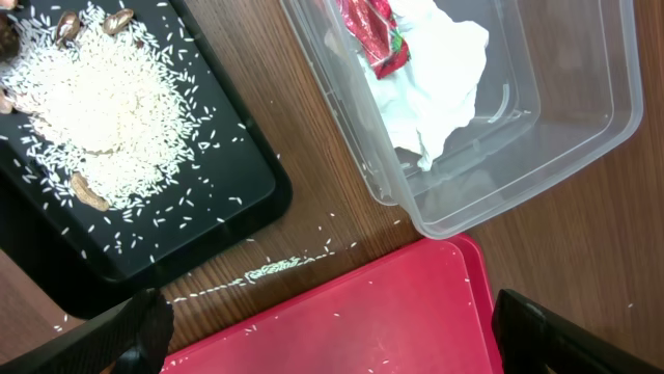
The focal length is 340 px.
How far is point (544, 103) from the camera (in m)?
0.317
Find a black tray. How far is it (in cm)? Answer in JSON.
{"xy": [244, 203], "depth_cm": 29.0}
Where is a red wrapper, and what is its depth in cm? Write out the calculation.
Position in the image: (376, 37)
Edges: (358, 40), (396, 22)
Size in the image = √((396 - 358)² + (40 - 22)²) = 42 px
True size ≈ 2.9 cm
Depth = focal length × true size / size in the image = 340 × 2.9 / 42 = 23.5 cm
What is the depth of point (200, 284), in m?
0.300
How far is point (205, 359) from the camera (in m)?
0.315
